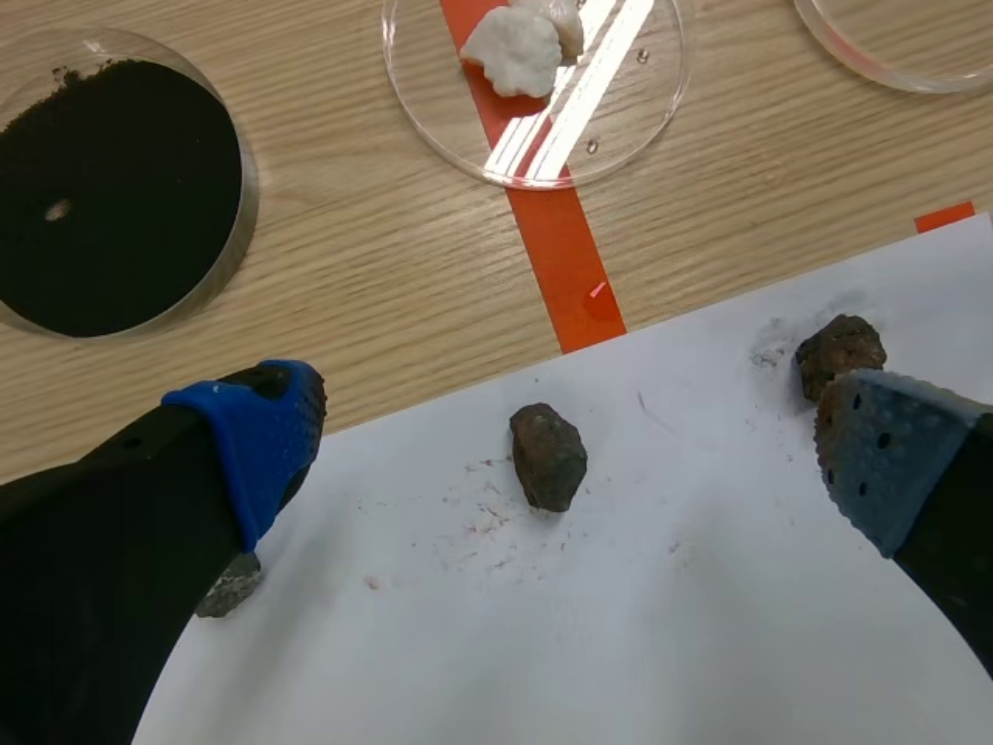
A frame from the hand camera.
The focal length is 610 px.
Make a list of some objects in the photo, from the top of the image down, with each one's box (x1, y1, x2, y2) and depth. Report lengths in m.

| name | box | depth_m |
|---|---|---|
| clear petri dish | [382, 0, 694, 189] | 0.188 |
| orange tape strip | [441, 0, 627, 352] | 0.182 |
| white rock | [461, 6, 562, 98] | 0.173 |
| black powder | [0, 61, 242, 337] | 0.177 |
| orange tape strip | [915, 202, 976, 233] | 0.187 |
| white paper sheet | [137, 216, 993, 745] | 0.176 |
| brown rock | [796, 315, 887, 402] | 0.166 |
| brown rock | [510, 404, 588, 512] | 0.160 |
| dark gray rock | [195, 553, 262, 618] | 0.158 |

